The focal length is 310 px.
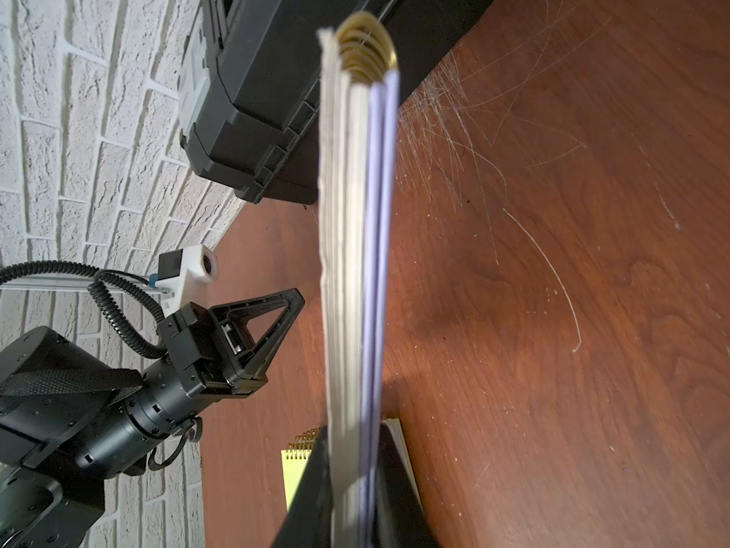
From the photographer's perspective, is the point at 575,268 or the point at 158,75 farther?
the point at 158,75

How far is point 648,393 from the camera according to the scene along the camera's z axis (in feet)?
0.634

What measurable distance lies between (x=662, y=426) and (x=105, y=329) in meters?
1.064

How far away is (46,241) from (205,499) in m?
0.637

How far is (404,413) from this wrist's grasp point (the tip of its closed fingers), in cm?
24.1

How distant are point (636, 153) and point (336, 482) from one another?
0.256 meters

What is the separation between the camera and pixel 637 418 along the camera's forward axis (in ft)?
0.643

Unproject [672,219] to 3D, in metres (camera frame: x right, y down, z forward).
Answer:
(0.186, -0.031, 0.190)

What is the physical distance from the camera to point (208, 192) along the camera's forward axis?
25.94 inches

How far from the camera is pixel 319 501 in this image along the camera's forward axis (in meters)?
0.062

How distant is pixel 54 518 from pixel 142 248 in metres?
0.693

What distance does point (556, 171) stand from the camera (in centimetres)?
23.6

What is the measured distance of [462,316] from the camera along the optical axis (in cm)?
28.1

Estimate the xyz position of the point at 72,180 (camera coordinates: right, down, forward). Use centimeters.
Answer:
(-53.3, -15.9, 54.2)

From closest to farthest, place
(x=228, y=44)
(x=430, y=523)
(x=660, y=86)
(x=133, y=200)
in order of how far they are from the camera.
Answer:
(x=660, y=86) → (x=228, y=44) → (x=430, y=523) → (x=133, y=200)

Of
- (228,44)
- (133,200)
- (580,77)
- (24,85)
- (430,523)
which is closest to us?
(580,77)

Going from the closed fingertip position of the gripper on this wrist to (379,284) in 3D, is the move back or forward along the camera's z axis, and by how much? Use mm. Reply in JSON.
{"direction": "back", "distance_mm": 37}

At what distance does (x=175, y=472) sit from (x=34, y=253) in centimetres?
58.0

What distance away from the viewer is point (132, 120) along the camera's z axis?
481 millimetres

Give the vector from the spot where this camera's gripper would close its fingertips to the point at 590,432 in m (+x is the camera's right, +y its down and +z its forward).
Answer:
(0.153, 0.050, 0.116)

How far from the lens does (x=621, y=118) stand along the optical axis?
0.210 metres

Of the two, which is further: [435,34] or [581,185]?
[435,34]

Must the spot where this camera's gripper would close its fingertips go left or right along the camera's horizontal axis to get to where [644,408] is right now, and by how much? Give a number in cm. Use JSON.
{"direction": "right", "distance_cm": 17.3}

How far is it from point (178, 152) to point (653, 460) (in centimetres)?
70.6

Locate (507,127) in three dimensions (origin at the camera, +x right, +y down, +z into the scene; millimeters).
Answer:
(121, -117, 264)

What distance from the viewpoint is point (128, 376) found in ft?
0.754
